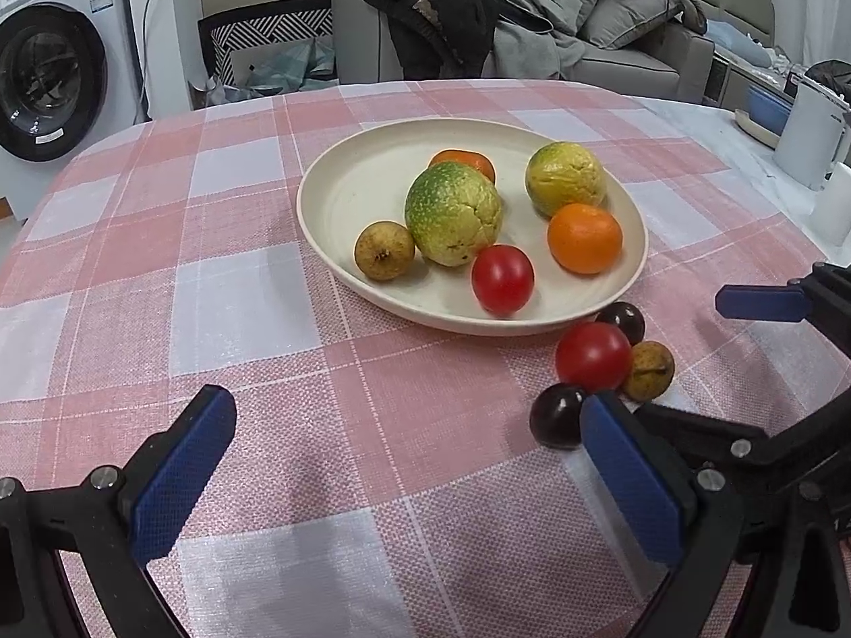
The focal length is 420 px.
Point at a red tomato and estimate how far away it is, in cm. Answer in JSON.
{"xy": [503, 274], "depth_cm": 17.2}
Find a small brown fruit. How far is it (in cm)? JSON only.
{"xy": [386, 246], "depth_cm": 18.3}
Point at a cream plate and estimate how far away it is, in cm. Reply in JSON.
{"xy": [357, 185], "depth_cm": 25.3}
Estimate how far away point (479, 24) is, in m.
0.836
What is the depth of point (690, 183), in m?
0.305
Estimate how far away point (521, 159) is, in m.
0.283
